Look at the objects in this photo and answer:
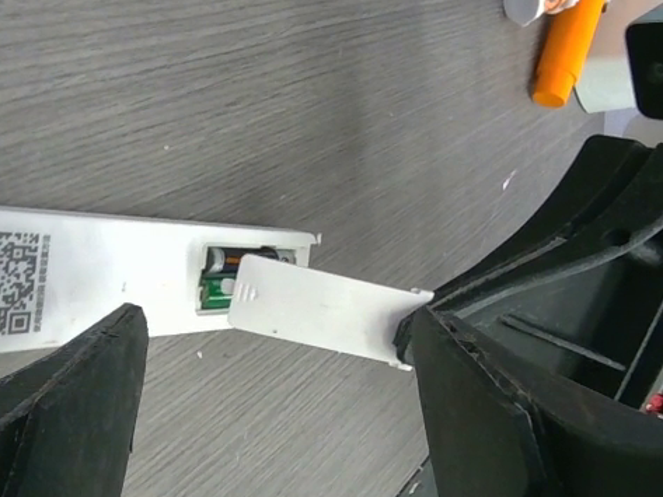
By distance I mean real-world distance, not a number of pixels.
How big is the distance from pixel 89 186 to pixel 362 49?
6.16 inches

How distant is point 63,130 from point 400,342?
0.117m

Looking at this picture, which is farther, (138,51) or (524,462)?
(138,51)

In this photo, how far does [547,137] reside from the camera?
524mm

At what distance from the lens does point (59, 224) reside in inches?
5.93

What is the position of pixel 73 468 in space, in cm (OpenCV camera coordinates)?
(-4.1, 3.5, 9.4)

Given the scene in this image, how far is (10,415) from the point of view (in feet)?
0.261

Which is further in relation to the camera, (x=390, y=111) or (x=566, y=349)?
(x=390, y=111)

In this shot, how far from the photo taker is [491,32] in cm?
40.2

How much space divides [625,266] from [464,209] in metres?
0.199

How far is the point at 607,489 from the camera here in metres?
0.063

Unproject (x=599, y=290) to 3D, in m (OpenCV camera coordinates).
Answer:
(0.091, 0.014, 0.210)

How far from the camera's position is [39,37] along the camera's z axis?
0.161 meters

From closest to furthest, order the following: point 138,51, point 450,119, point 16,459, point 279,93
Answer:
point 16,459, point 138,51, point 279,93, point 450,119

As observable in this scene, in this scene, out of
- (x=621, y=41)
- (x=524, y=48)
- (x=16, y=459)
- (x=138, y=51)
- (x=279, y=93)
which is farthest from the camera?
(x=621, y=41)

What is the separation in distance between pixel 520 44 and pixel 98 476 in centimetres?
42.6

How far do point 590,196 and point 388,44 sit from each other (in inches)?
5.32

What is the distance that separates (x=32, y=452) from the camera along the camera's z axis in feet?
0.256

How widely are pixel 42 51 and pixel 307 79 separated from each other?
0.117 metres

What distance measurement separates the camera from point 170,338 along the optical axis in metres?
0.213

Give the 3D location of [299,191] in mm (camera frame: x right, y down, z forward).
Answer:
(-14, -25, 262)

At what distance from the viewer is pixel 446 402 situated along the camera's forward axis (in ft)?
0.409

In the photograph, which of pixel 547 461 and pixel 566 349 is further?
pixel 566 349
